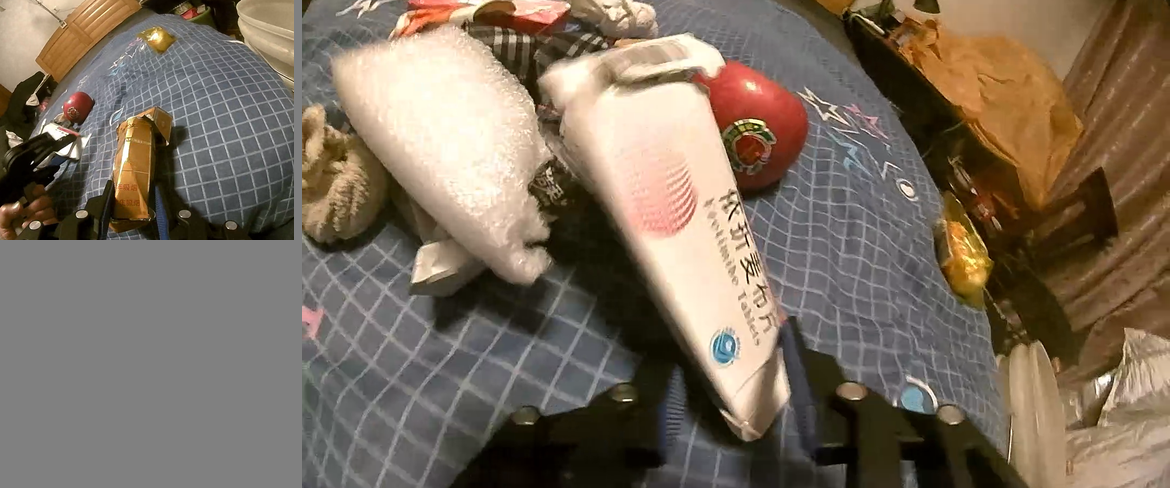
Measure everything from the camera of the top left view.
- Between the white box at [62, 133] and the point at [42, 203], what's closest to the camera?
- The point at [42, 203] is nearer the lens.
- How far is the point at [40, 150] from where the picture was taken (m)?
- It's roughly 0.174 m from the lens.
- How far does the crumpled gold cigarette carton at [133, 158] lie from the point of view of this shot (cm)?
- Close to 11.1 cm.
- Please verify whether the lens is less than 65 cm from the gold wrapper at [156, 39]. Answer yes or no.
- yes
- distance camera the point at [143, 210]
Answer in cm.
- 9.0 cm from the camera.
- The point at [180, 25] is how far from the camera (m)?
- About 0.371 m.
